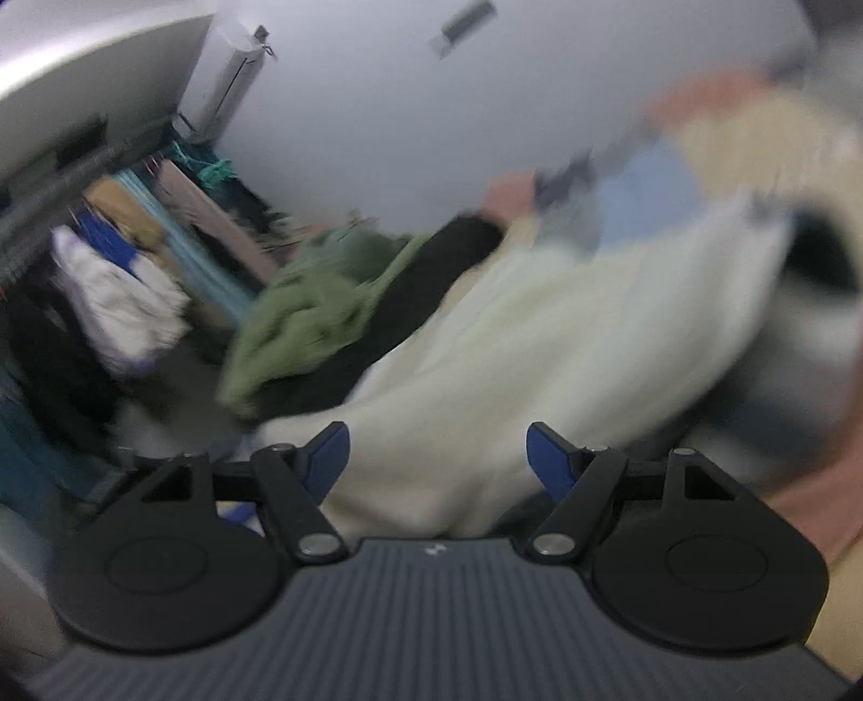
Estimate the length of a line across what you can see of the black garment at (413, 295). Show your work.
Real size ≈ 55.9 cm
Opposite edges: (277, 416), (494, 225)
Size in the image = sqrt((494 - 277)^2 + (416 - 225)^2) = 289 px
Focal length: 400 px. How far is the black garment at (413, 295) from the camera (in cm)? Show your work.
Distance from the camera = focal length * real size / size in the image = 400 * 55.9 / 289 = 77.4 cm
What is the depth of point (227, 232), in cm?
161.6
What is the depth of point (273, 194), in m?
2.291
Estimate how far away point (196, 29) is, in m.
1.455
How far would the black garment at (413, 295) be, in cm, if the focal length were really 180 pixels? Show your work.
Distance from the camera = focal length * real size / size in the image = 180 * 55.9 / 289 = 34.8 cm
